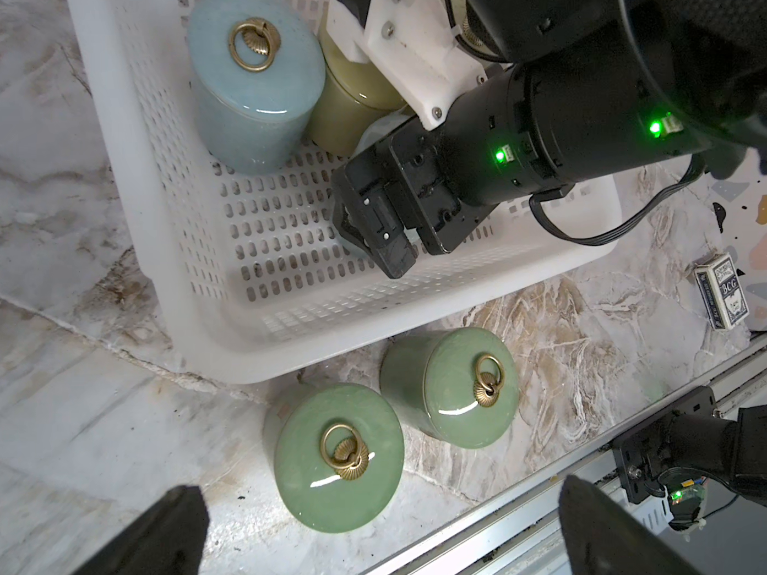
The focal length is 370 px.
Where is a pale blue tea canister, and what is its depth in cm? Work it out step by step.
Position in the image: (251, 45)
Opposite edges: (192, 84), (324, 72)
Apparent size = sqrt((324 - 192)^2 + (84 - 72)^2) = 133 px
True size ≈ 7.6 cm
Depth = focal length * true size / apparent size = 370 * 7.6 / 133 = 21.1 cm
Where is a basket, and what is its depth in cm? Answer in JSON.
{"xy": [270, 300], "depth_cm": 29.0}
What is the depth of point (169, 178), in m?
0.208
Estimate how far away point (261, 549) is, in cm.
27.0
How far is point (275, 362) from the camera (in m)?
0.190
